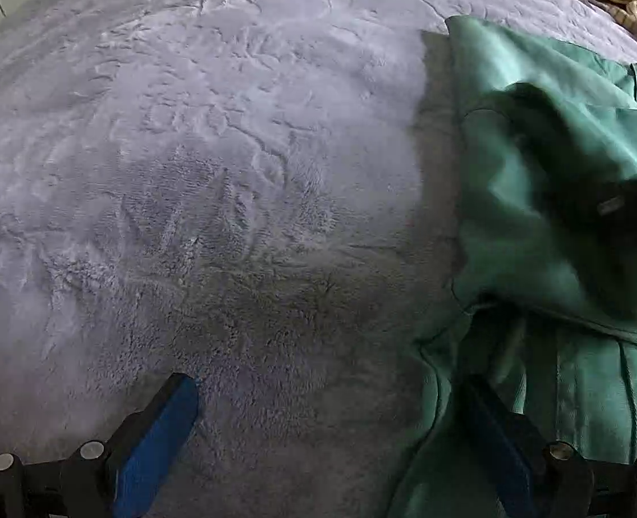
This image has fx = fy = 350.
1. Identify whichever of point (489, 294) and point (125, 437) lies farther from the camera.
point (489, 294)
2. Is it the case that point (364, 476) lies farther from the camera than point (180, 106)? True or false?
false
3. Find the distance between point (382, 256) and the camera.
12.2 centimetres
